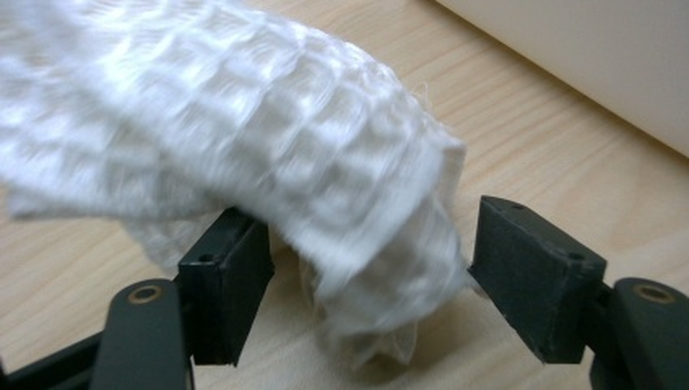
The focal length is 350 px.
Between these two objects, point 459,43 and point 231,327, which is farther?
point 459,43

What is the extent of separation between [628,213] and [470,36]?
12.6 cm

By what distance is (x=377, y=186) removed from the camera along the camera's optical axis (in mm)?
75

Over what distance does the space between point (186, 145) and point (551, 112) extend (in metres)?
0.162

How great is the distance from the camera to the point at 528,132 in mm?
161

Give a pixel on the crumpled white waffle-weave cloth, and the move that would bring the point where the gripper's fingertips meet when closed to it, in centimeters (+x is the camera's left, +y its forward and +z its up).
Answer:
(244, 104), offset (3.0, -4.2, 2.6)

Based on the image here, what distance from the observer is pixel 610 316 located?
0.061 meters

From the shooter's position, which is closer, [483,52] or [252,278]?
[252,278]

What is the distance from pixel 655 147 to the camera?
14.6cm

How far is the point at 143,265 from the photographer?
16.0 centimetres

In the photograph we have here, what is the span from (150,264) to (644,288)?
17.3cm

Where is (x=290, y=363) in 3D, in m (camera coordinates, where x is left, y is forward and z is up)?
(0.020, 0.127, -0.061)

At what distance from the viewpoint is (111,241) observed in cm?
17.1

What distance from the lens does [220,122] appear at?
0.232ft

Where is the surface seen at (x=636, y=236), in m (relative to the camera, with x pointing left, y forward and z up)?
(-0.107, 0.128, -0.015)

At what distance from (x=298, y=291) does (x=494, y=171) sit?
9.8 cm

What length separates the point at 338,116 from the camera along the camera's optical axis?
75 mm

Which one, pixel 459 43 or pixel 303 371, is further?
pixel 459 43
